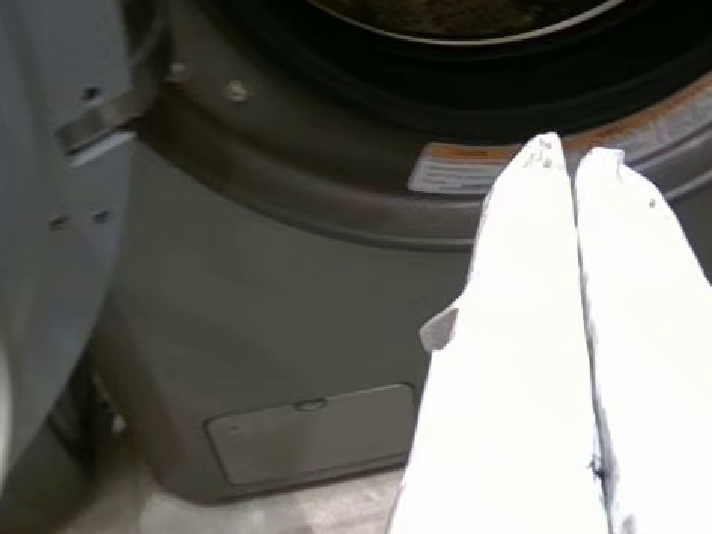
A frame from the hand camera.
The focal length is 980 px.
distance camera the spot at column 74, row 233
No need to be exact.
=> 48 cm
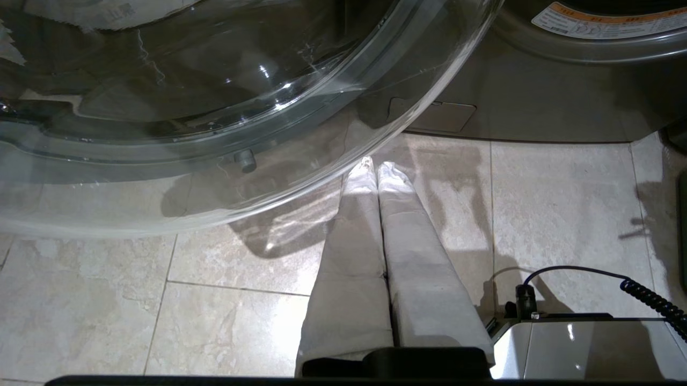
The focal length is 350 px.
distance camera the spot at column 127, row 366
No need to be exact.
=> 67 cm
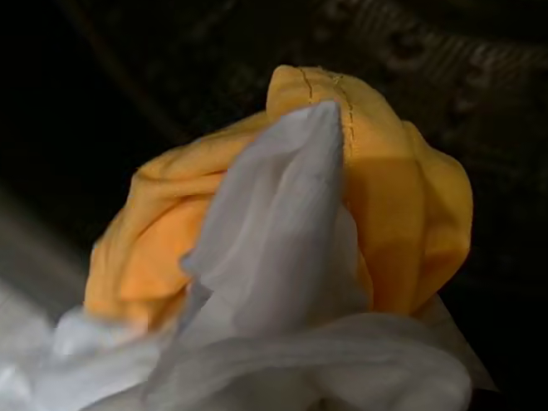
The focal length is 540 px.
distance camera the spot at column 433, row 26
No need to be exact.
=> 61 cm
